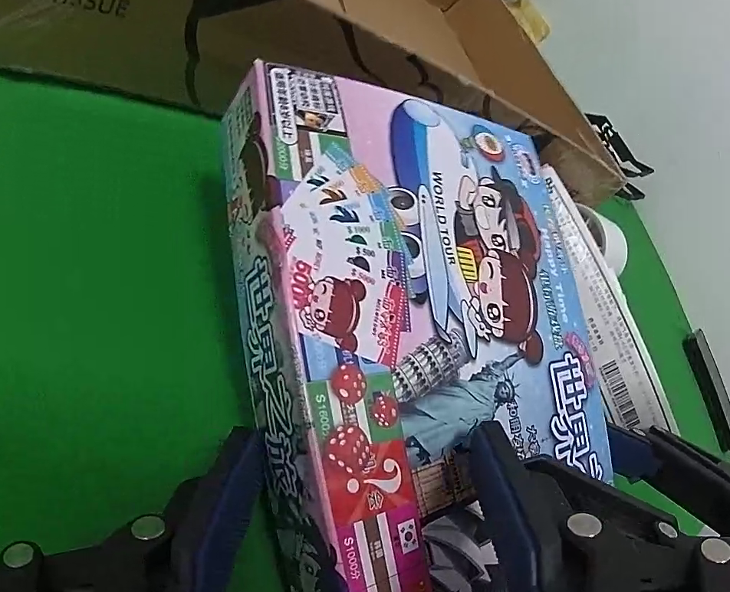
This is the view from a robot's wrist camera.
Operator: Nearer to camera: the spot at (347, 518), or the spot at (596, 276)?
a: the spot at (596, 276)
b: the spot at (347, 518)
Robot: b
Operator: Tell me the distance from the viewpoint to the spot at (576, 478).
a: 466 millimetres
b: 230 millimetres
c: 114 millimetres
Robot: c
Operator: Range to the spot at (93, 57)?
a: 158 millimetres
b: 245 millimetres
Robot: a
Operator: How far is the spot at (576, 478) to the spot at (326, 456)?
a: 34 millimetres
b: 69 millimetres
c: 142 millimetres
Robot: b
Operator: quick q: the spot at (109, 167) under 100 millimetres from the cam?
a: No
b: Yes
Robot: a
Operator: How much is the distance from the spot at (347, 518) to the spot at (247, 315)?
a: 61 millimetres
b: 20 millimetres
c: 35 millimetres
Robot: a
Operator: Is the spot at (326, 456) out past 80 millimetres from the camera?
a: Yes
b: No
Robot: a
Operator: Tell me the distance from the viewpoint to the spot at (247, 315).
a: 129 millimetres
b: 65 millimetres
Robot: a
